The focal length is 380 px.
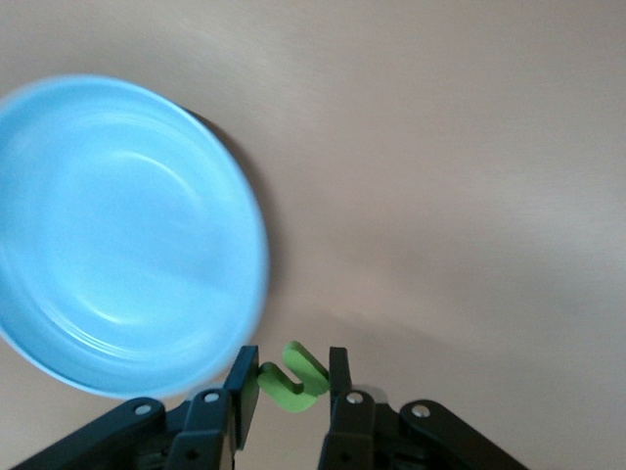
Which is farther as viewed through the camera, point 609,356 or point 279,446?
point 279,446

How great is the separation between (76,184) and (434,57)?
0.23 m

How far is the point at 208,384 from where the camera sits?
26.6 centimetres

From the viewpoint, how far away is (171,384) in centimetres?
24.0

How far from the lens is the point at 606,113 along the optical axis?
0.21m

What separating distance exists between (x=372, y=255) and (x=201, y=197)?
11.2 centimetres

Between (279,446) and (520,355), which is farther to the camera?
(279,446)

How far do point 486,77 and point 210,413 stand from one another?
21.3 cm

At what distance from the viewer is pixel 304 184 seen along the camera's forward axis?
0.23m

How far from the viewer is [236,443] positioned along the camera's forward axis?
0.12 metres

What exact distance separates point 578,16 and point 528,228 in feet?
0.38

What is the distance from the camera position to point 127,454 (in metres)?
0.10

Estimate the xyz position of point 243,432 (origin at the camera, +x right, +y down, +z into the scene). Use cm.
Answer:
(-2.5, 6.6, 12.9)

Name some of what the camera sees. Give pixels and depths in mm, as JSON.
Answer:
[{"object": "small green letter", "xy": [293, 387], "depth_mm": 158}, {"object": "blue plate", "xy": [116, 234], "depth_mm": 248}]

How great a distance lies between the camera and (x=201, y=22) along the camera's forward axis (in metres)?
0.22

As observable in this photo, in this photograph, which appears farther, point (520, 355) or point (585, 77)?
point (520, 355)

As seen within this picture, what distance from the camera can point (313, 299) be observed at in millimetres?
247

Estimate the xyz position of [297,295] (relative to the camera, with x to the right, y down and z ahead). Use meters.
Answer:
(-0.012, 0.036, 0.248)
